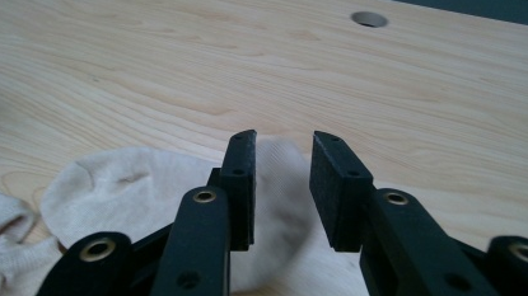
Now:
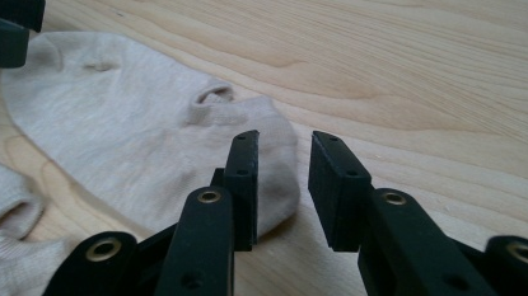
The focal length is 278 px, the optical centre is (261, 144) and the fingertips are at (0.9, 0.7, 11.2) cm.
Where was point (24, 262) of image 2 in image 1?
[24, 252]
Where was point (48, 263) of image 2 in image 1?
[44, 252]
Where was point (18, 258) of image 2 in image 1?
[18, 251]
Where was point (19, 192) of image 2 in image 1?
[18, 209]
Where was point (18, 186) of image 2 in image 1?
[16, 205]
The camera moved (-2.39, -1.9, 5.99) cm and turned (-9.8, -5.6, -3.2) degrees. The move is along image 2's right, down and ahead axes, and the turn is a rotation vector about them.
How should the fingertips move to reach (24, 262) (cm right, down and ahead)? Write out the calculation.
Same point in image 1: (24, 252)
Lens distortion: small
Without the rotation = (24, 252) rotated by (9.8, 5.6, 3.2) degrees = (73, 184)
Parallax in y = 184 - 262 = -78 px
Pixels from centre = 184 - 144 = 40 px
Depth = (focal length × move down - pixels from centre × move ahead) / parallax = (278 × (-1.9) - 40 × 5.99) / (-78) = (-528.2 - 239.6) / (-78) = -767.8 / (-78) = 9.8 cm
Right of the camera = (x - centre x) × depth / focal length = (24 - 261) × 9.8 / 278 = -8.4 cm
Down from the camera = (y - centre y) × depth / focal length = (262 - 144) × 9.8 / 278 = 4.2 cm
From the fingertips = (right, down, depth) - fingertips = (-8.4, 4.2, 9.8) - (0.9, 0.7, 11.2) = (-9.3, 3.5, -1.4) cm
Would the fingertips close on that exact spot? no
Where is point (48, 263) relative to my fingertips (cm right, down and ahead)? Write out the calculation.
Same point in image 1: (44, 252)
Lens distortion: small
Without the rotation = (44, 252) rotated by (9.8, 5.6, 3.2) degrees = (89, 185)
Parallax in y = 185 - 263 = -78 px
Pixels from centre = 185 - 144 = 41 px
Depth = (focal length × move down - pixels from centre × move ahead) / parallax = (278 × (-1.9) - 41 × 5.99) / (-78) = (-528.2 - 245.59) / (-78) = -773.79 / (-78) = 9.9 cm
Right of the camera = (x - centre x) × depth / focal length = (48 - 261) × 9.9 / 278 = -7.6 cm
Down from the camera = (y - centre y) × depth / focal length = (263 - 144) × 9.9 / 278 = 4.2 cm
From the fingertips = (right, down, depth) - fingertips = (-7.6, 4.2, 9.9) - (0.9, 0.7, 11.2) = (-8.5, 3.5, -1.3) cm
Would the fingertips close on that exact spot? no
